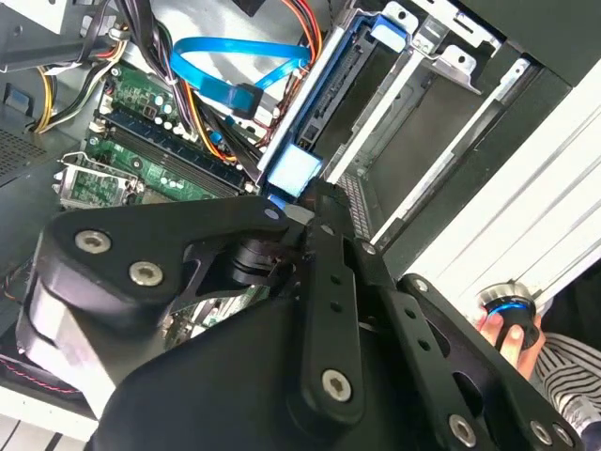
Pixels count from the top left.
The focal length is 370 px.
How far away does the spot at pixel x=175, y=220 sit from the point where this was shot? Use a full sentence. The range from the camera to the spot at pixel x=175, y=220 is 8.8cm.
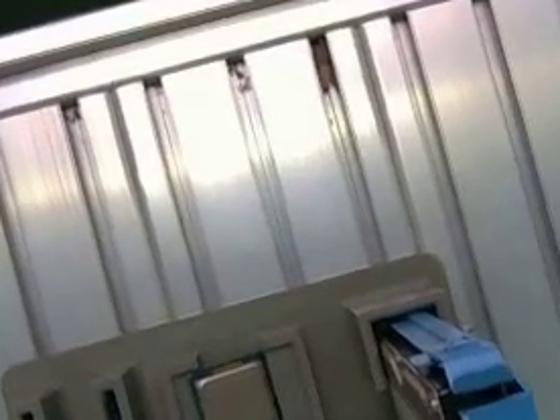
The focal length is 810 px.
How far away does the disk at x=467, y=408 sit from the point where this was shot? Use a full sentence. The range from the camera to the disk at x=467, y=408 is 21.6cm.
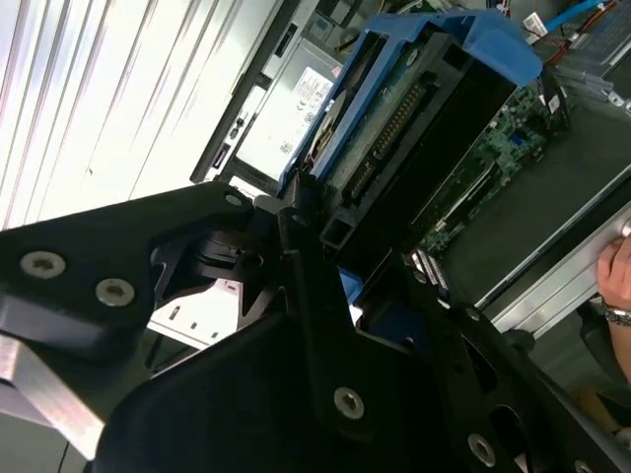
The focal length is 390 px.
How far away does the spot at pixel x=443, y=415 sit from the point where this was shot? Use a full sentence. The range from the camera to the spot at pixel x=443, y=415 is 7.4cm.
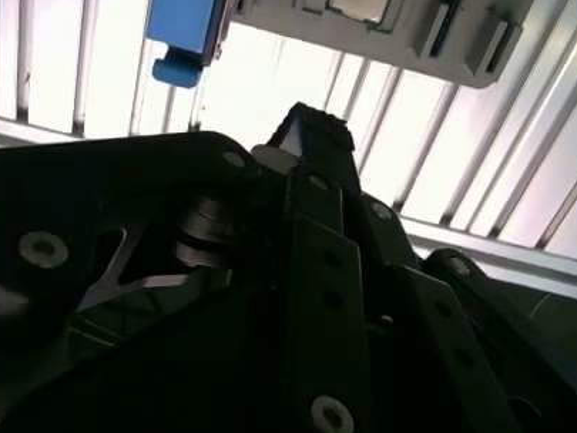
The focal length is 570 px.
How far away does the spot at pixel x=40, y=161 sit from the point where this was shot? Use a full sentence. The range from the camera to the spot at pixel x=40, y=161 is 8.6cm.
